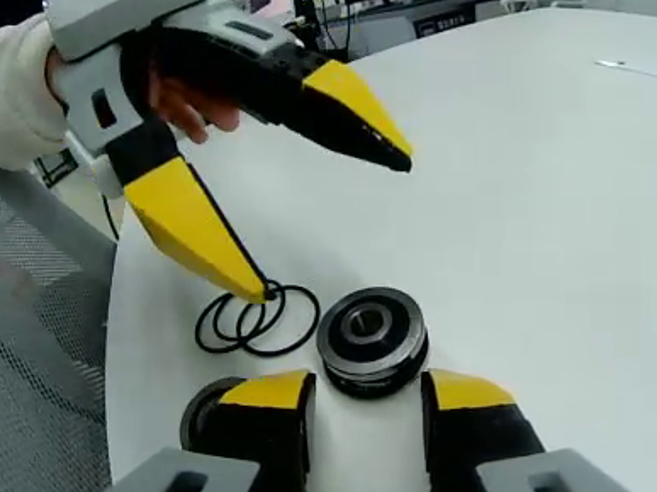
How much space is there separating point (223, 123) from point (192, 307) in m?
0.109

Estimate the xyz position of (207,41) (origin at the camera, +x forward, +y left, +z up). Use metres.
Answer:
(0.125, 0.052, 0.082)

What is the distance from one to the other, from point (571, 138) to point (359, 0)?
8.736 feet

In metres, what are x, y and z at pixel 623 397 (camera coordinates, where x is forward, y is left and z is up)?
(0.083, -0.097, -0.056)

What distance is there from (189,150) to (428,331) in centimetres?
46.3

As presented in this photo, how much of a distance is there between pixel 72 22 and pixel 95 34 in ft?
0.046

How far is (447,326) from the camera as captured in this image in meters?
0.139

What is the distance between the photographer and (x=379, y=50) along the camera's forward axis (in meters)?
2.095

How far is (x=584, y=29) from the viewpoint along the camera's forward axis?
1.482 feet

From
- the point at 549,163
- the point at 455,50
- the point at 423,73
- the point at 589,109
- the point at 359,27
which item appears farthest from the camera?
the point at 359,27

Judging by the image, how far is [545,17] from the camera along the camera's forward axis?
61.1 cm

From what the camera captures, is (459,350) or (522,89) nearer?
(459,350)

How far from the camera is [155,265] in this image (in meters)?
0.258

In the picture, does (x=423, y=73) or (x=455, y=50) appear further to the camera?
(x=455, y=50)

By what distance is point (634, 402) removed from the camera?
0.080 meters

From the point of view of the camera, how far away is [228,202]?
0.300 metres

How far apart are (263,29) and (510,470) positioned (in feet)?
0.549

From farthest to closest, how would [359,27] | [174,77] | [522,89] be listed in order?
1. [359,27]
2. [522,89]
3. [174,77]

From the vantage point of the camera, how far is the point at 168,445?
131mm

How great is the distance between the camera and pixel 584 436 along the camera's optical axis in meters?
0.082

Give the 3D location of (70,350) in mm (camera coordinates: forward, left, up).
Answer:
(205, 187, -81)

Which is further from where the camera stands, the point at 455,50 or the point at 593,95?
the point at 455,50

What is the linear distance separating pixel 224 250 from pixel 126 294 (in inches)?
7.64
